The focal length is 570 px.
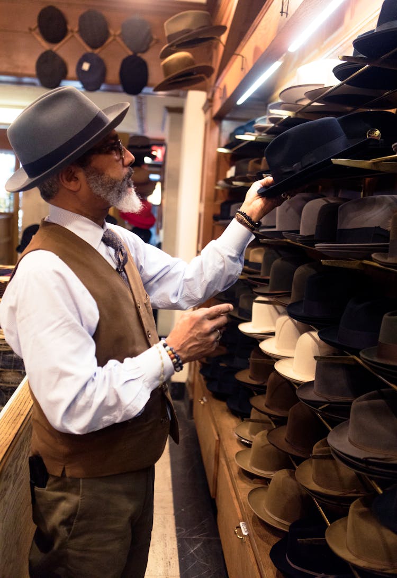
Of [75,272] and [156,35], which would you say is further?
[156,35]

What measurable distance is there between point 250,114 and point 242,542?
3.33 metres

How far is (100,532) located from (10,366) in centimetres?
117

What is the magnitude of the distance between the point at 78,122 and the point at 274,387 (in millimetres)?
1538

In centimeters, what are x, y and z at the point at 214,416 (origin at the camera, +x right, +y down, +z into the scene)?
(11, 85, 378)

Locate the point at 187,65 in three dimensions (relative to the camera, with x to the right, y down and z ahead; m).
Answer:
(-0.08, -1.64, 4.16)

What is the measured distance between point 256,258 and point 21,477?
6.30 feet

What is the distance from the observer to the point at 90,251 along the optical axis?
1.72 metres

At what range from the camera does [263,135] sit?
2973mm

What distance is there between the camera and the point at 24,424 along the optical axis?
2197 millimetres

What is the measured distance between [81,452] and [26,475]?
69cm

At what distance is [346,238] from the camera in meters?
1.82

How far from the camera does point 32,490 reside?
1836 mm

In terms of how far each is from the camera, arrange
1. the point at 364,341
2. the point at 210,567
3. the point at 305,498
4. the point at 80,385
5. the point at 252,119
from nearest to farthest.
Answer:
the point at 80,385, the point at 364,341, the point at 305,498, the point at 210,567, the point at 252,119

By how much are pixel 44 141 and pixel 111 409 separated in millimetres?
807

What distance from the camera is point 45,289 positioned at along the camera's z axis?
1506 mm

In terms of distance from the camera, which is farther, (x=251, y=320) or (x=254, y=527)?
(x=251, y=320)

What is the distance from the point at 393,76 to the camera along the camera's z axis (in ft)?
5.76

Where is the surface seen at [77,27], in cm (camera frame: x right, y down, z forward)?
(-100, -217, 470)

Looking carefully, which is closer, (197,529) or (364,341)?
(364,341)

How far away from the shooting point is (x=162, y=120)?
962 cm

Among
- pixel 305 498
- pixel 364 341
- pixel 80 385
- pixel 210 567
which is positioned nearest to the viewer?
pixel 80 385

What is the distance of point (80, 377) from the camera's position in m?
1.48
